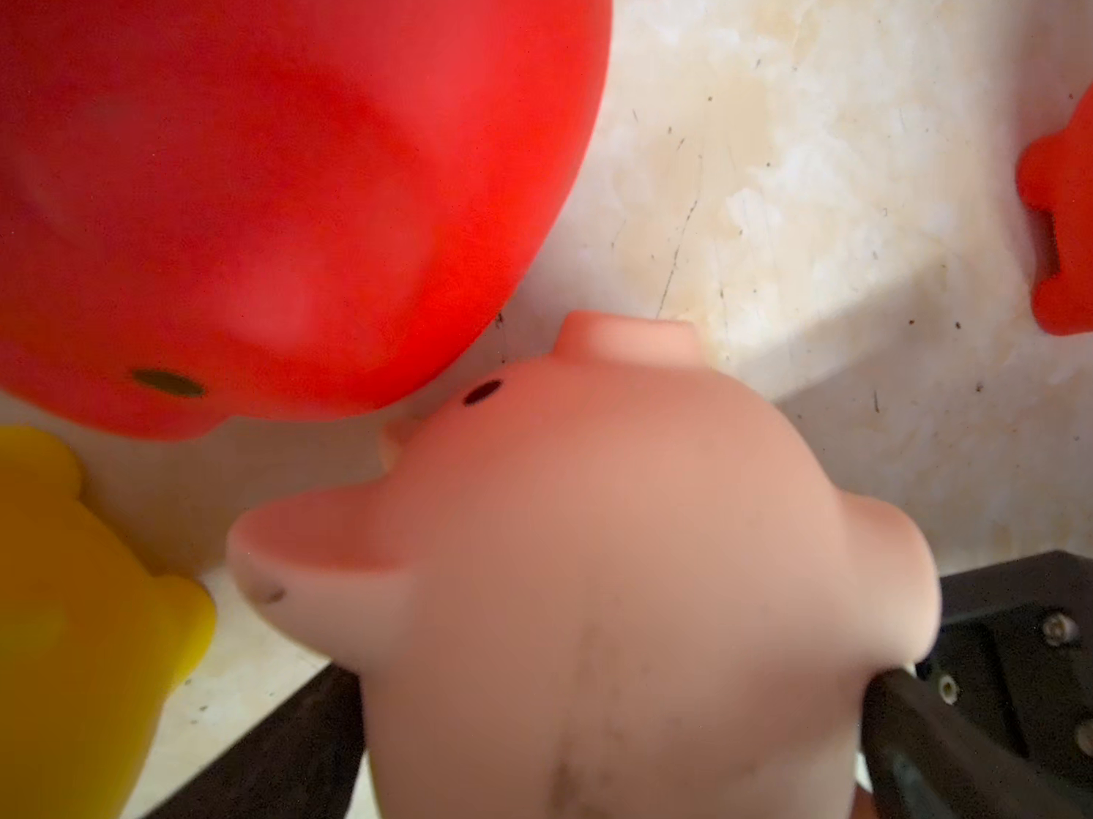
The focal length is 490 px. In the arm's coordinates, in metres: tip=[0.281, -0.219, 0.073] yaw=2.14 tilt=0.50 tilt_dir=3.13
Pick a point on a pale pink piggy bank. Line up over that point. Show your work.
Pale pink piggy bank: at (544, 697)
Spot straight below the gripper: (607, 681)
Error right in the picture ≈ -0.015 m
Error up in the picture ≈ 0.013 m, after correcting for the viewing angle (in raw pixels, the point is below the landing spot)
Picture right, in the arm's axes = (cos(yaw), sin(yaw)) = (cos(2.14), sin(2.14)) = (-0.539, 0.842)
Picture up, in the arm's axes = (-sin(yaw), cos(yaw)) = (-0.842, -0.539)
Move = error right × picture right + error up × picture up = -0.015 × (-0.539, 0.842) + 0.013 × (-0.842, -0.539) = (-0.003, -0.020) m
New position = tip + move = (0.281, -0.219) + (-0.003, -0.020) = (0.278, -0.239) m
Distance to move = √((-0.003)² + (-0.020)²) = 0.02022 m
Already lined up (within 0.02 m)? 0.02022 ≥ 0.02, so no
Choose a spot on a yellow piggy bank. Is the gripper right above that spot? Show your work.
Yellow piggy bank: at (51, 642)
Spot straight below the gripper: (607, 681)
Error right in the picture ≈ -0.090 m
Error up in the picture ≈ 0.016 m
Picture right, in the arm's axes = (cos(yaw), sin(yaw)) = (cos(2.14), sin(2.14)) = (-0.539, 0.842)
Picture up, in the arm's axes = (-sin(yaw), cos(yaw)) = (-0.842, -0.539)
Move = error right × picture right + error up × picture up = -0.090 × (-0.539, 0.842) + 0.016 × (-0.842, -0.539) = (0.035, -0.084) m
New position = tip + move = (0.281, -0.219) + (0.035, -0.084) = (0.316, -0.303) m
Distance to move = √(0.035² + (-0.084)²) = 0.091 m
Lined up (within 0.02 m)? 0.091 ≥ 0.02, so no
